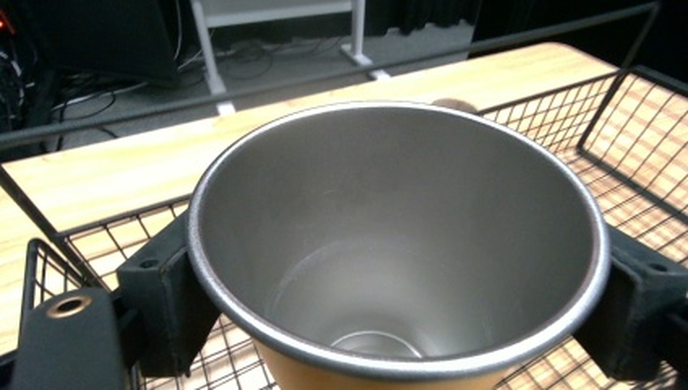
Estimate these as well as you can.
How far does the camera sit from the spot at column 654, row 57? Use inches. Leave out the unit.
35.9

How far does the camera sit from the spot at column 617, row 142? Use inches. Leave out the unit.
12.6

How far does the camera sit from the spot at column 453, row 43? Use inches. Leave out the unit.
79.1

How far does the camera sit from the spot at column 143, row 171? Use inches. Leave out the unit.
10.8

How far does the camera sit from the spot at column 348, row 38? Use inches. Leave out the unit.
78.9

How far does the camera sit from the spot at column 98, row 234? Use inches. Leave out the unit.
9.0

